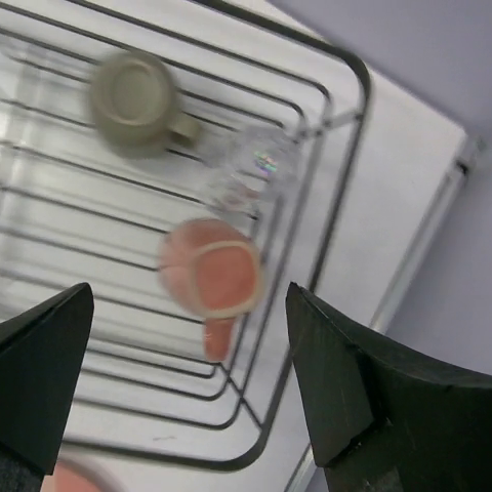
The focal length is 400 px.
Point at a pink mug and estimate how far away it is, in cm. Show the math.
Pixel: (210, 271)
Edges: (180, 304), (258, 257)
Apparent size = sqrt((258 - 180)**2 + (304 - 257)**2) = 91 px
Physical size ~ 5.2 cm
Distance = focal length * physical size / apparent size = 400 * 5.2 / 91 = 22.9 cm
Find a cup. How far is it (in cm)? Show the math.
Pixel: (137, 115)
Edges: (99, 132), (176, 87)
Apparent size = sqrt((176 - 99)**2 + (132 - 87)**2) = 89 px
Physical size ~ 5.5 cm
Distance = focal length * physical size / apparent size = 400 * 5.5 / 89 = 24.7 cm
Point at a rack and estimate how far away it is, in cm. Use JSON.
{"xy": [1, 205], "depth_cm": 30.9}
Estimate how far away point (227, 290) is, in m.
0.224
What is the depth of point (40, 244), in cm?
31.5
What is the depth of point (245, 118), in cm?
32.8
